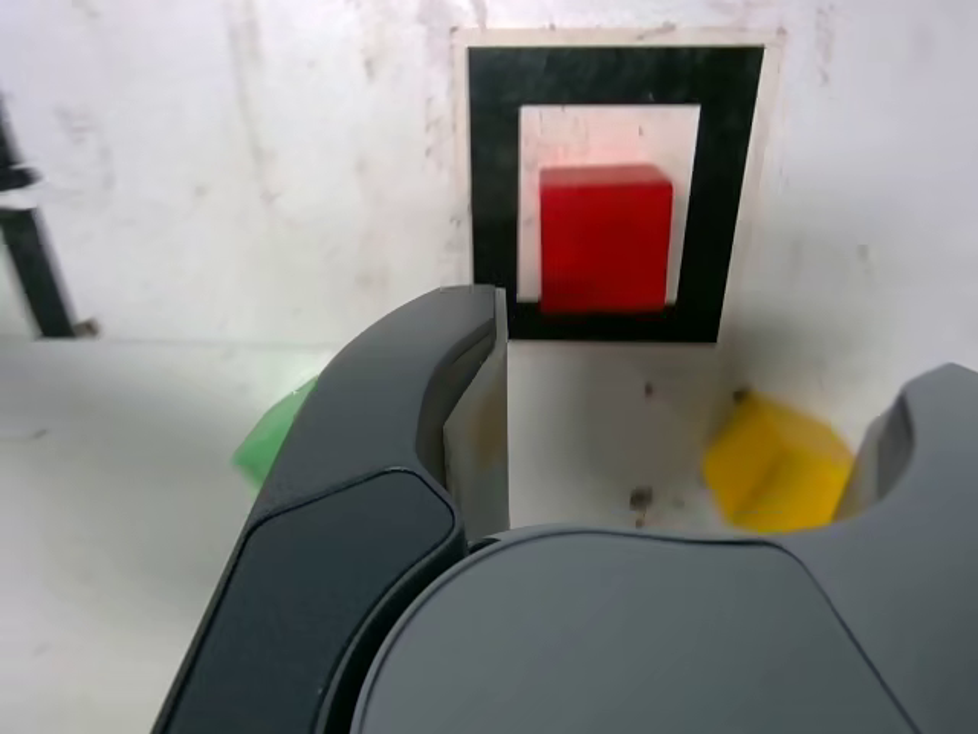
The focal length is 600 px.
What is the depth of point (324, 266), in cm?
23.3
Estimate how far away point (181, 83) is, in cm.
20.7
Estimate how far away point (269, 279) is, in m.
0.236
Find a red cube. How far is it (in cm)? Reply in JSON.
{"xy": [605, 214], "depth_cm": 17.9}
